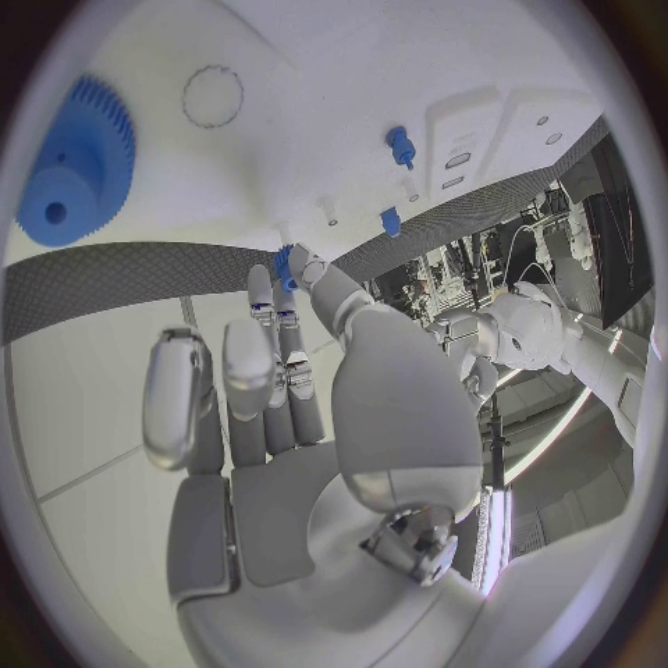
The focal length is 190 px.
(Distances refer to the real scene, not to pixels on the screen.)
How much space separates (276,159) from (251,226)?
2.33 inches

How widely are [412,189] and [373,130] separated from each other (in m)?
0.08

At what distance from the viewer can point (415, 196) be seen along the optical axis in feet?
0.46

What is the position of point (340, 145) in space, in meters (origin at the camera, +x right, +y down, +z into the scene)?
(0.008, -0.090, 0.090)

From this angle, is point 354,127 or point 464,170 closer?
point 354,127

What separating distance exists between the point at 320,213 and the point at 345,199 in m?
0.03

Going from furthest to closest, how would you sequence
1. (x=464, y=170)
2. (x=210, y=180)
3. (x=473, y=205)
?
(x=473, y=205), (x=464, y=170), (x=210, y=180)

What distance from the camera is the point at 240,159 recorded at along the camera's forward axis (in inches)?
2.91

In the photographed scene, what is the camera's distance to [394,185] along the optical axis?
146 millimetres

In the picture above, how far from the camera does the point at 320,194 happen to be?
13.0cm

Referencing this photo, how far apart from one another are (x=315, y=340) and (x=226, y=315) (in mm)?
627

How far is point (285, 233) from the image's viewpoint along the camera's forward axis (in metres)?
0.17

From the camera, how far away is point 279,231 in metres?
0.16

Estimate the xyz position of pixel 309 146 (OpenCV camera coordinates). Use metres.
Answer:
(-0.010, -0.083, 0.084)

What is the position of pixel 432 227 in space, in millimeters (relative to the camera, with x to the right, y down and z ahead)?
(204, -167, 311)

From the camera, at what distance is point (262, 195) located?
0.350 ft

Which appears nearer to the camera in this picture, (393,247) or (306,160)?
(306,160)

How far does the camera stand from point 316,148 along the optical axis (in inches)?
3.41

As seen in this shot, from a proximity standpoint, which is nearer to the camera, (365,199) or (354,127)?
(354,127)

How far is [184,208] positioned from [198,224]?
0.02 metres

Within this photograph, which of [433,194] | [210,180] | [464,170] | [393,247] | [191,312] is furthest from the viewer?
[191,312]

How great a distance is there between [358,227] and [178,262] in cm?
19.7

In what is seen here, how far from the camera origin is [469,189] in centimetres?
17.0
